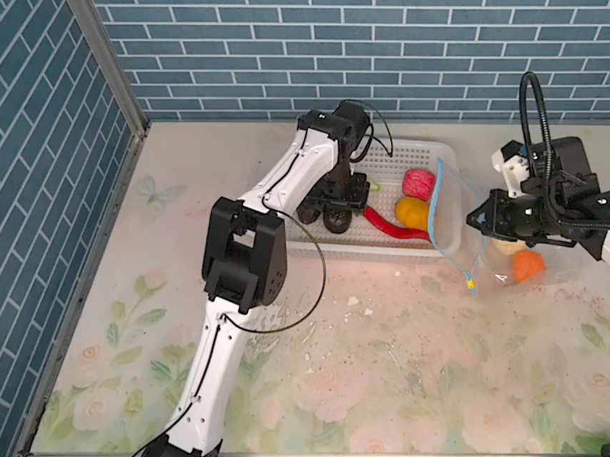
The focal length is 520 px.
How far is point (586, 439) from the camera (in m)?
0.813
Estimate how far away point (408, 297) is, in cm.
95.6
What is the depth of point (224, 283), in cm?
65.7
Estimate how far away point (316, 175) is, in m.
0.746
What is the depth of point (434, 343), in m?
0.904
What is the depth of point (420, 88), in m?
1.195
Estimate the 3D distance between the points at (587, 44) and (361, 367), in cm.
79.6
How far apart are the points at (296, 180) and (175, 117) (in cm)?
69.9
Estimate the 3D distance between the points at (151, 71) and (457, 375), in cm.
88.7
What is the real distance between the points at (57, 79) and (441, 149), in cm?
73.1
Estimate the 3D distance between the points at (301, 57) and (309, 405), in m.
0.686
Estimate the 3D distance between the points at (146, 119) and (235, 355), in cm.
78.7
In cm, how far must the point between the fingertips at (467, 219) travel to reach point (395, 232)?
21.2
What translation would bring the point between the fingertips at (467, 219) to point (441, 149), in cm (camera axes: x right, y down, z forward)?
-1.2, -12.0, 21.3
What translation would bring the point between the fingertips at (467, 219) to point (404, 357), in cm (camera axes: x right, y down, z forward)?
-9.7, 23.8, 4.7
